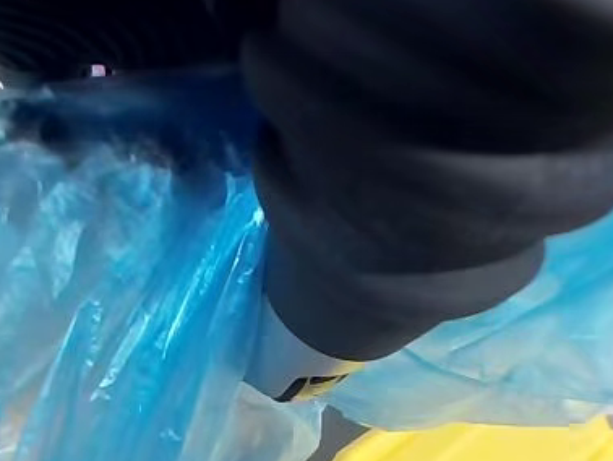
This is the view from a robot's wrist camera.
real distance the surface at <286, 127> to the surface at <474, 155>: 2.2 centimeters
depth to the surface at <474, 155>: 5.5 centimeters
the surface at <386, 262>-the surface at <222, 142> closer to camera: the surface at <386, 262>
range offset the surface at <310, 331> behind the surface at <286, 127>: 2.3 centimeters
